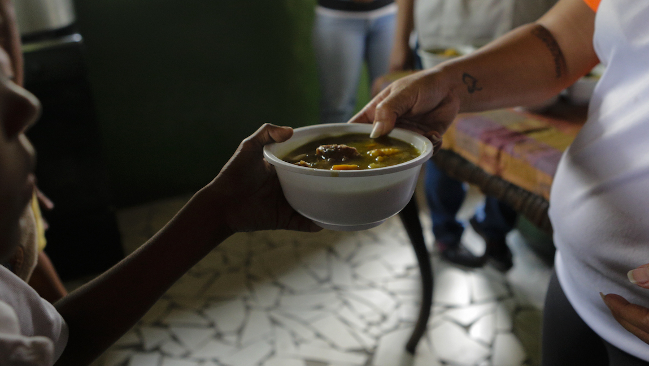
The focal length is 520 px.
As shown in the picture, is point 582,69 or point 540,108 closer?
point 582,69

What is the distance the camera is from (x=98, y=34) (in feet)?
8.92

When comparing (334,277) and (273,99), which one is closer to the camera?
(334,277)

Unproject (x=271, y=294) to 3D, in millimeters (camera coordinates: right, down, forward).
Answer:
(-229, 480, 2244)

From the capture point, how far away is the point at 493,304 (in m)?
2.14

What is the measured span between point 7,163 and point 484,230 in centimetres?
227

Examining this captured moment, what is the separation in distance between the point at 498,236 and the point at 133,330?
1.61 meters

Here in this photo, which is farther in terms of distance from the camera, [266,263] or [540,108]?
[266,263]

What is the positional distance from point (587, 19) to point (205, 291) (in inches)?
72.9

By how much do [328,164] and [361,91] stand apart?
2.78 m

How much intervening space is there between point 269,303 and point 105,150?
144 cm

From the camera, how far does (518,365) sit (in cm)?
184

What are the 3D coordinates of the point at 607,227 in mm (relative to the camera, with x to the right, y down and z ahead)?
(414, 64, 759)

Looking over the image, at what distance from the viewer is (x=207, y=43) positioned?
117 inches

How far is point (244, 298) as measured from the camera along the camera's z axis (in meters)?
2.22

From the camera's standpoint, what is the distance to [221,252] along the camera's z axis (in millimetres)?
2576

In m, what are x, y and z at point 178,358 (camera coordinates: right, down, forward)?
(-0.53, 0.64, 1.91)

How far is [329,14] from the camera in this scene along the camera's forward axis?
2.69m

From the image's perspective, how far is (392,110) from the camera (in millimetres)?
854

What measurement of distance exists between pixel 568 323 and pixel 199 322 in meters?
1.55

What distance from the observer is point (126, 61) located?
281 centimetres

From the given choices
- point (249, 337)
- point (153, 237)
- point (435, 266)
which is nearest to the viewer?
point (153, 237)

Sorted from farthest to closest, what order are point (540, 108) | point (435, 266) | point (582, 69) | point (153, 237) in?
point (435, 266), point (540, 108), point (582, 69), point (153, 237)
